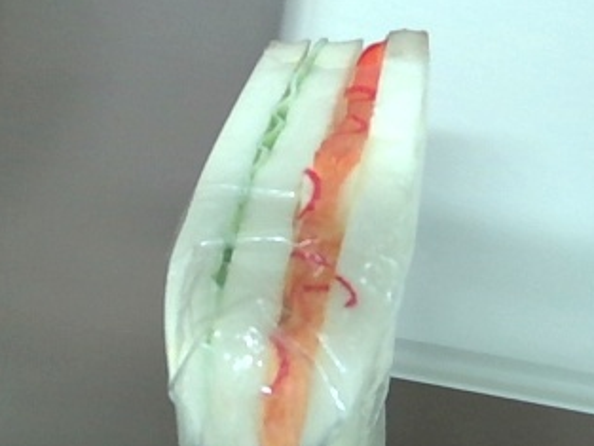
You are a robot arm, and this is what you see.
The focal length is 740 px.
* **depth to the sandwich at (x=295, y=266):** 13.7cm
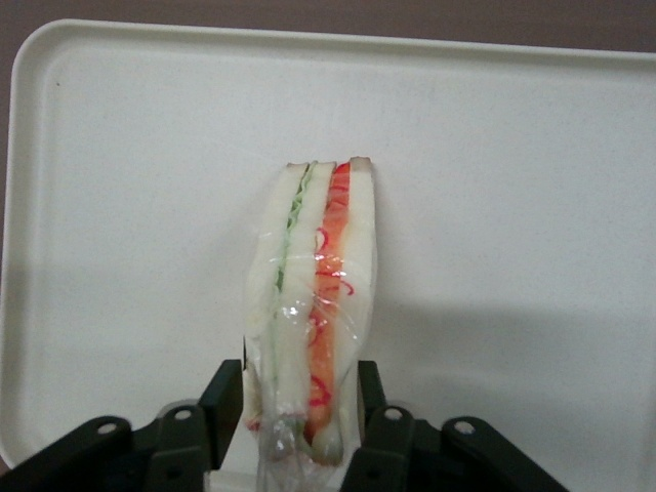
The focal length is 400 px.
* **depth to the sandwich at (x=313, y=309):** 14.1cm
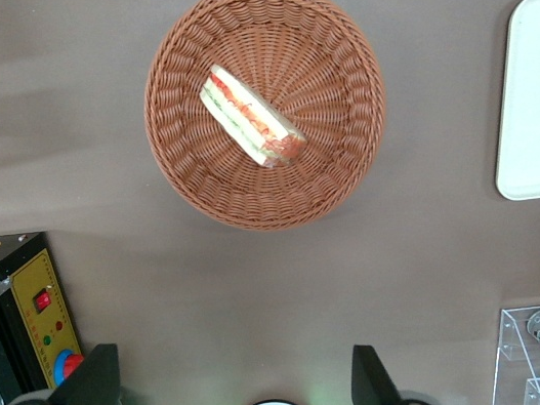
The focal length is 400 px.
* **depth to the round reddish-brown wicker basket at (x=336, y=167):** 54.1cm
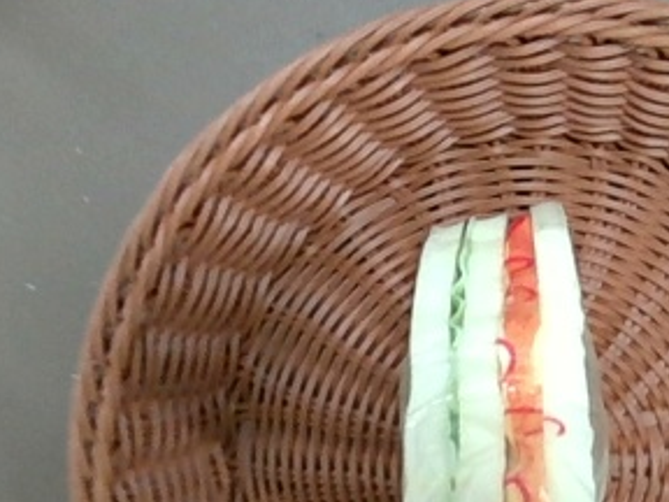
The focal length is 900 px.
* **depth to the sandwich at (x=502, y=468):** 21.9cm
